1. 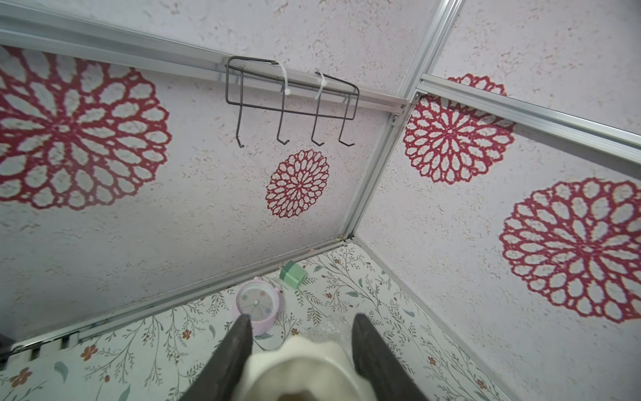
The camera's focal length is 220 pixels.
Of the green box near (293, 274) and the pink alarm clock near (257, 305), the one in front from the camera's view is the pink alarm clock.
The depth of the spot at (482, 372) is 17.7 inches.
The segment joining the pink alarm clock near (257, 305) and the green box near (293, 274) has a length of 4.0 inches.
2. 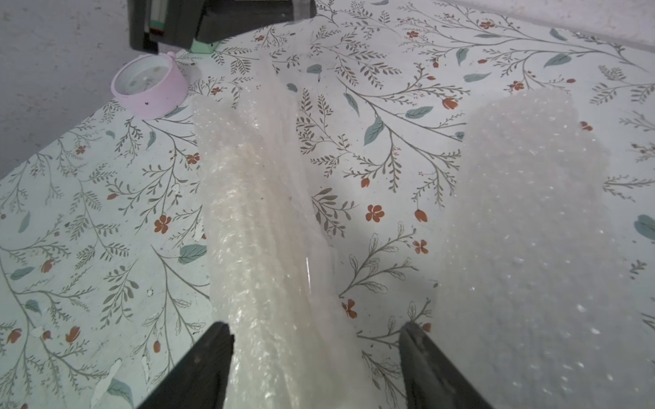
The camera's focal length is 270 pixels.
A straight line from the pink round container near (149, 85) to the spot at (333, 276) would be 13.0 inches long.
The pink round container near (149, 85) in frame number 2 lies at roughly 12.9 inches from the camera.
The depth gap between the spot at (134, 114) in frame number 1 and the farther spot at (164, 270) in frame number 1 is 6.0 inches.
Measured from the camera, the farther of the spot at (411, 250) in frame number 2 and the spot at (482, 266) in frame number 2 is the spot at (411, 250) in frame number 2.
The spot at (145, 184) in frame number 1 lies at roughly 13.0 inches from the camera.
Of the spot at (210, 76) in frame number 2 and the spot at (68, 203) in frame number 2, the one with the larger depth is the spot at (210, 76) in frame number 2.
